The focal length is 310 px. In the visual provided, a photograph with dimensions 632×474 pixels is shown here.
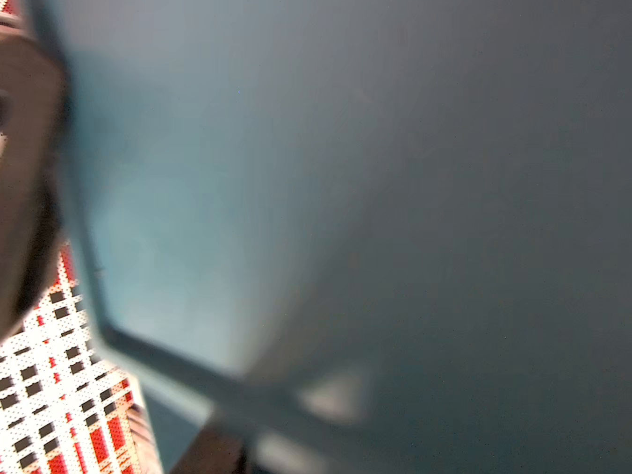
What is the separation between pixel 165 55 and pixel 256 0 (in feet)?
0.073

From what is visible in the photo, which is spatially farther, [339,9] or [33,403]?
[33,403]

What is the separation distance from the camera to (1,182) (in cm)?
7.8

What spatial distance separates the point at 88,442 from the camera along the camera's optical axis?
2.182 feet

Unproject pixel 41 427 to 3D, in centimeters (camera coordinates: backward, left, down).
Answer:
(-60.4, 51.6, 33.4)

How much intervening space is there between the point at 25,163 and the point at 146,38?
4.7cm

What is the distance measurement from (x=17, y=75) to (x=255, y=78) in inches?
2.72

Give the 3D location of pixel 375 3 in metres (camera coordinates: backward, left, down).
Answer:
(-0.042, -0.008, -0.030)

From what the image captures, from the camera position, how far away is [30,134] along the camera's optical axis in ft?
0.255

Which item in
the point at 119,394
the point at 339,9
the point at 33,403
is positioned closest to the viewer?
the point at 339,9

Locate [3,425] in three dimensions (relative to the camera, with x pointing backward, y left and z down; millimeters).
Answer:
(-561, 546, 305)

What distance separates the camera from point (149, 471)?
71.2 centimetres

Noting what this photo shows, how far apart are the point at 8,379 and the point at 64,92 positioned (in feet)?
2.412

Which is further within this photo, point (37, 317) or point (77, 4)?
point (37, 317)

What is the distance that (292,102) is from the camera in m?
0.049

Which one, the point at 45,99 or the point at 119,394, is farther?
the point at 119,394

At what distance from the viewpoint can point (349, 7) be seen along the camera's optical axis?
4.3 centimetres

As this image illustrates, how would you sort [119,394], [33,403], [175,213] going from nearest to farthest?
[175,213] < [33,403] < [119,394]

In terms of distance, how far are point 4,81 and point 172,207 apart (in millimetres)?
52

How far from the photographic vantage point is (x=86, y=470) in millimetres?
663

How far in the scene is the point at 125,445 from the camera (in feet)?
2.373

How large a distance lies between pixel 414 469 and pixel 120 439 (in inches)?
34.74

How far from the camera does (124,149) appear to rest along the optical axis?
7.4 centimetres
